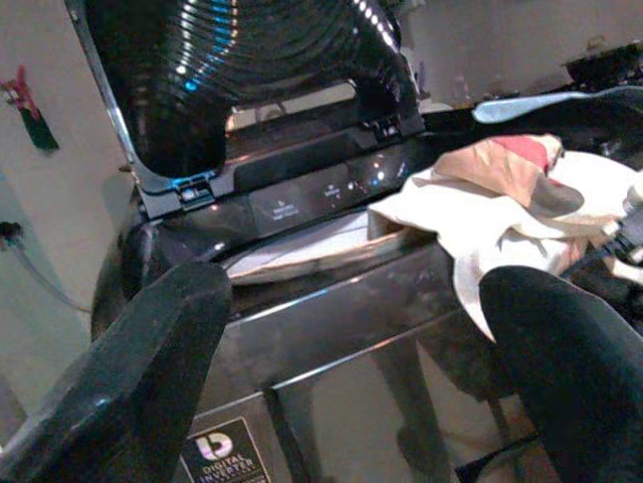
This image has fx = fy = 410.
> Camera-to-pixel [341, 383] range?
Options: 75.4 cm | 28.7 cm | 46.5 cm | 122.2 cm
28.7 cm
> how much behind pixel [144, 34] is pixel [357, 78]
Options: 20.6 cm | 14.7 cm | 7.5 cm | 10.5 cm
10.5 cm
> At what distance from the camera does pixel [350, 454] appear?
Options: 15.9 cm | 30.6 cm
30.6 cm
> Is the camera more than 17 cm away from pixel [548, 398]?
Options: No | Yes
No
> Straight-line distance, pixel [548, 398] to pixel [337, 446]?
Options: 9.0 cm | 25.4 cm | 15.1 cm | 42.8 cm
25.4 cm
